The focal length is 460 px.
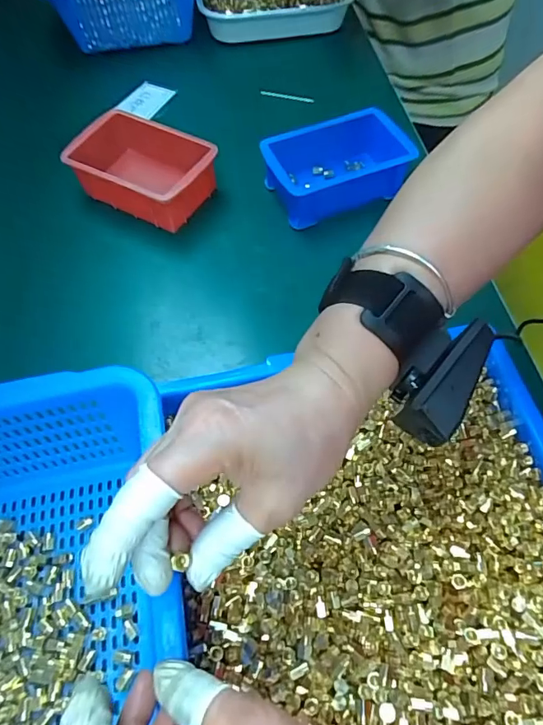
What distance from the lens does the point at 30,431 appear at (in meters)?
0.330

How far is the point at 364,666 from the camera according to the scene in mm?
275

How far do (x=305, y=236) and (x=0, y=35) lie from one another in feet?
1.983

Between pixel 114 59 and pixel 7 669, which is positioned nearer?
pixel 7 669

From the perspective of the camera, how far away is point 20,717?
287 millimetres

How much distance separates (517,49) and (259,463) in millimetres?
1024

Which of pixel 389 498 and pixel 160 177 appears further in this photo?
pixel 160 177

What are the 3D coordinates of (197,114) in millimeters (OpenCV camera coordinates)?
(-128, -431, 803)

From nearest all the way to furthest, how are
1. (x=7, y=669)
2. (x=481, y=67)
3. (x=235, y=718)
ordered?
(x=235, y=718)
(x=7, y=669)
(x=481, y=67)

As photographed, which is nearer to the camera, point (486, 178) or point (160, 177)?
point (486, 178)

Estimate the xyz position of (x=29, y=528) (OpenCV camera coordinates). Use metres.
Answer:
(-0.184, 0.126, 0.351)

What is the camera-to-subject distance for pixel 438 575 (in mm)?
298

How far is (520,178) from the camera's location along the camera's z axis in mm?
224

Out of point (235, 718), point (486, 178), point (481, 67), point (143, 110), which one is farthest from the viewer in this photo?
point (481, 67)

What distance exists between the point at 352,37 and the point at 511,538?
740 mm

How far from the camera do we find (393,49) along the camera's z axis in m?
0.796

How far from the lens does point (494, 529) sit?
30.8 cm

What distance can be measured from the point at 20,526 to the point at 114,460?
0.273 ft

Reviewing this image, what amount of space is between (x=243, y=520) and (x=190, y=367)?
23.4 centimetres

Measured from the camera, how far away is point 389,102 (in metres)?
0.824

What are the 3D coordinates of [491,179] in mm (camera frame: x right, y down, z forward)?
(107, -89, 224)

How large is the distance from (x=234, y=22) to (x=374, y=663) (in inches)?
31.03

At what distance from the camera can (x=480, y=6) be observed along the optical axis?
0.744 meters
